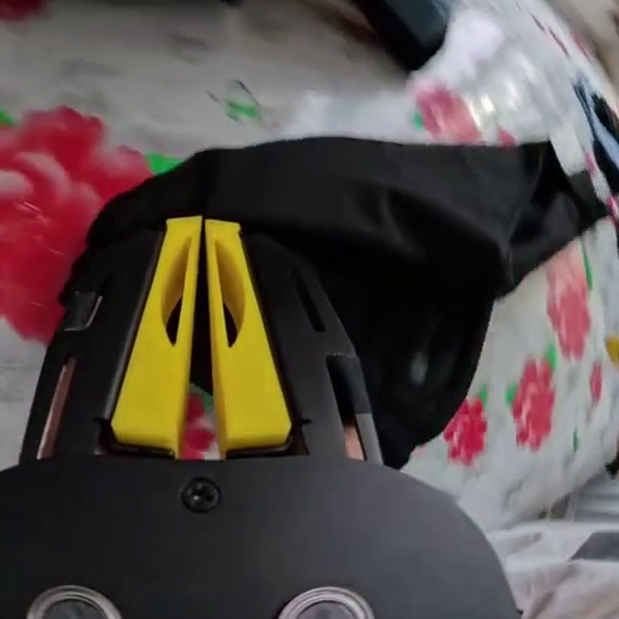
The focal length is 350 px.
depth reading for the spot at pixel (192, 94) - 10.4 inches
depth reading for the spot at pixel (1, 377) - 7.3 inches
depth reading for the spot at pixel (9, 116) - 7.2 inches
